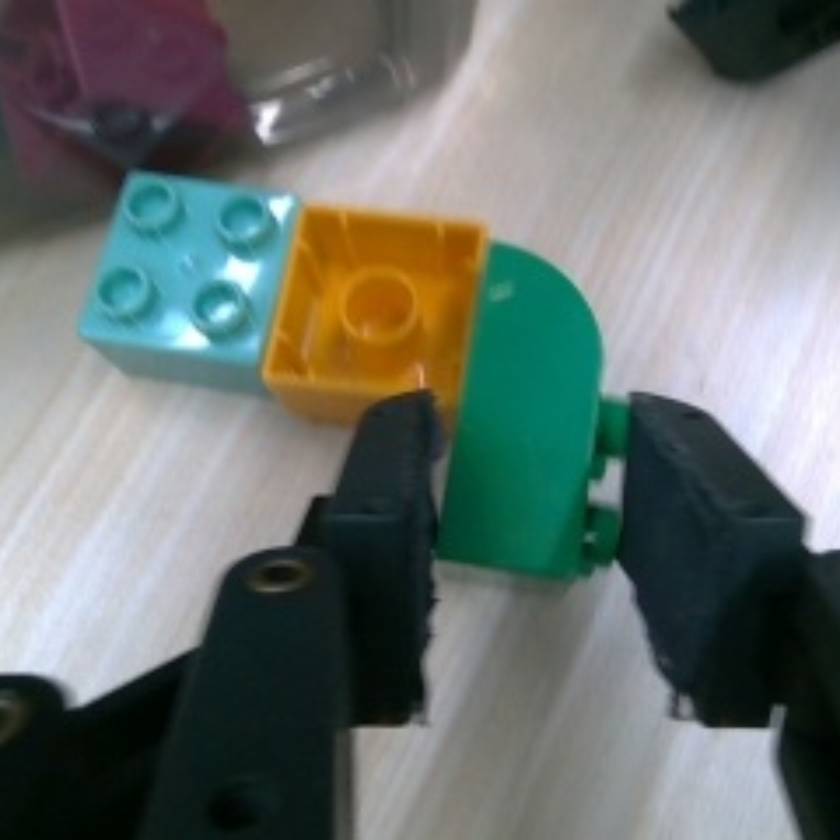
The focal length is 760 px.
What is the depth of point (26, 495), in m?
0.137
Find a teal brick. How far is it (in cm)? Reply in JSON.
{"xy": [190, 274], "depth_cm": 12.7}
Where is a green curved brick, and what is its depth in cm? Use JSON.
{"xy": [523, 526], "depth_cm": 9.9}
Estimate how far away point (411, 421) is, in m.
0.091
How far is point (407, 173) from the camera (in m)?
0.155
